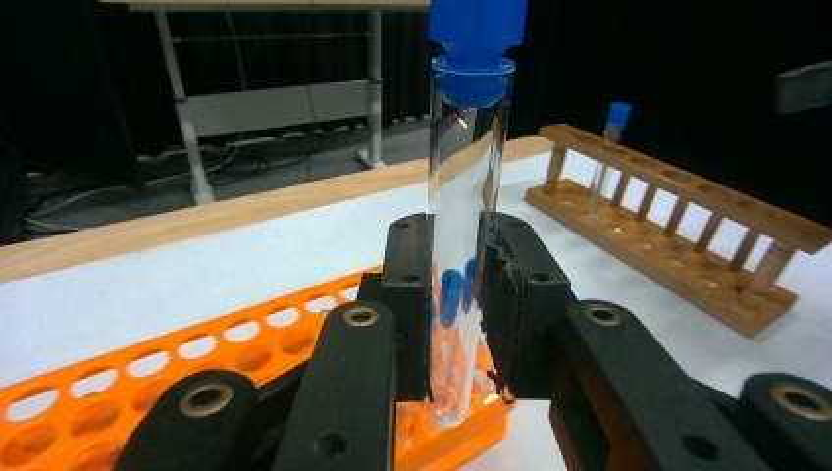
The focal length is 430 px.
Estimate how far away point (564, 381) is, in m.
0.073
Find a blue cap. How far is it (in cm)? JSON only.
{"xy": [619, 110], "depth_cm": 36.0}
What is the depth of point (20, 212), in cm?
141.7
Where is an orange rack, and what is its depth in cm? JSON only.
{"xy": [77, 409], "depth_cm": 18.6}
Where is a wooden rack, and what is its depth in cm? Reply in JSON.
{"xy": [734, 293], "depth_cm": 33.4}
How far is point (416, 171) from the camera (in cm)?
57.6
